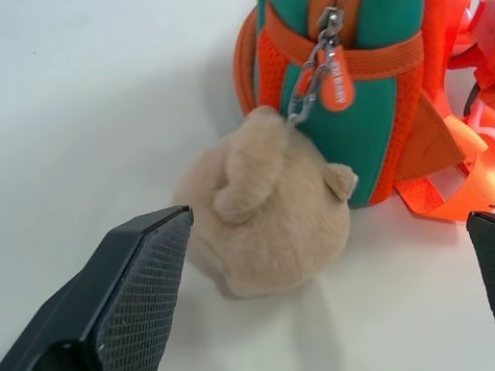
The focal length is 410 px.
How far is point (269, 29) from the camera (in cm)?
16.1
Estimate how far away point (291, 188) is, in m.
0.152
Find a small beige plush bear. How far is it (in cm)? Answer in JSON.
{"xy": [266, 198], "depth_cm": 14.9}
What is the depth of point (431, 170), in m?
0.193
